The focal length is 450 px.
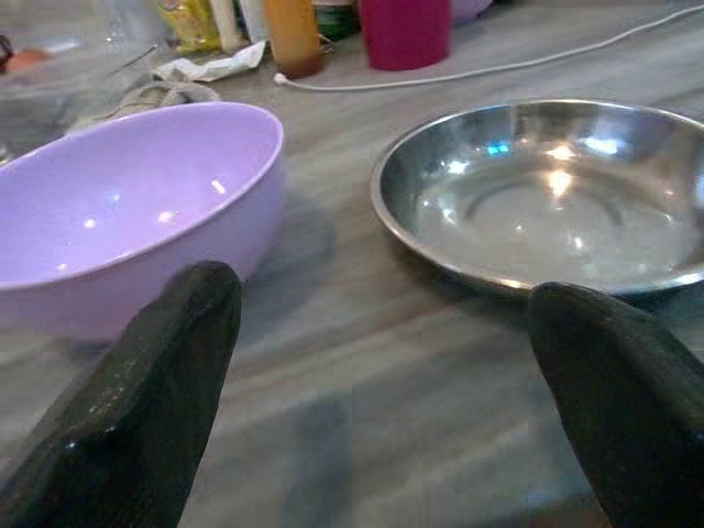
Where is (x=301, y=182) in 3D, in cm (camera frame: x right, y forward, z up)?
(-3.4, 27.6, 4.9)

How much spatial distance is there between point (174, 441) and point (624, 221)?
7.76 inches

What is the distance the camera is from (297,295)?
196mm

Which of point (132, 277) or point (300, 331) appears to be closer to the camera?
point (132, 277)

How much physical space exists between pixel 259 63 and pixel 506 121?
1.109 feet

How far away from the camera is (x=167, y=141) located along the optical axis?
0.763ft

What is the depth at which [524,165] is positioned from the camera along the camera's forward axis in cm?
23.5

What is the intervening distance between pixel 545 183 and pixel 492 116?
0.157ft

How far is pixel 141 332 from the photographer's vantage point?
0.218 ft

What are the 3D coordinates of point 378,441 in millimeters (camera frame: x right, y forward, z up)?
(7, 139, -56)

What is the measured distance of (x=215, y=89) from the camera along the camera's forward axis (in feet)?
1.54

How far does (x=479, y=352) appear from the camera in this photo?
0.517 feet

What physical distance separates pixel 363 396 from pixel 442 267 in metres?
0.05

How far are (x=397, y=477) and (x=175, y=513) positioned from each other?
0.249 ft

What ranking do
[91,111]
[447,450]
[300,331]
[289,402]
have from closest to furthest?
[447,450] < [289,402] < [300,331] < [91,111]

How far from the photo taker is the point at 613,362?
0.07m

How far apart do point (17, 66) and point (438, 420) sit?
574mm

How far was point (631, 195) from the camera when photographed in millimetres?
204

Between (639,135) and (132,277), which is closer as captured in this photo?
(132,277)

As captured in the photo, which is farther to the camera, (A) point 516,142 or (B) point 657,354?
(A) point 516,142

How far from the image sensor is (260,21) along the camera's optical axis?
51.0 centimetres

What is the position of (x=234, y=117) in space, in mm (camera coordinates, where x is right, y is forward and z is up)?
(-60, 217, 71)

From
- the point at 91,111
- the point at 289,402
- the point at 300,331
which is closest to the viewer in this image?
the point at 289,402
